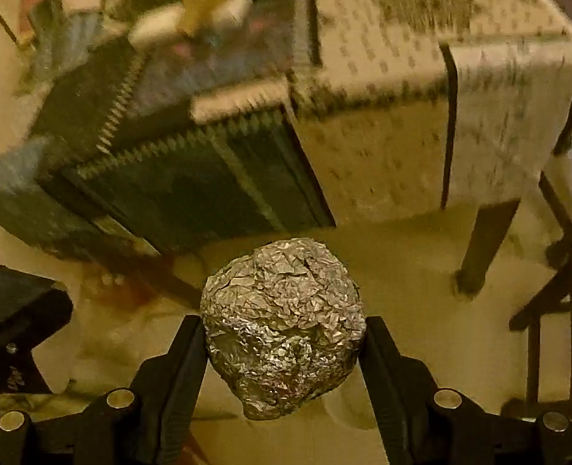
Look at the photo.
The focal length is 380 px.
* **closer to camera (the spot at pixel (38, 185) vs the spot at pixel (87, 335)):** the spot at pixel (38, 185)
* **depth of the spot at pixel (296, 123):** 30 cm
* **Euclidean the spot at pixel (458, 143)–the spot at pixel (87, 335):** 116 cm
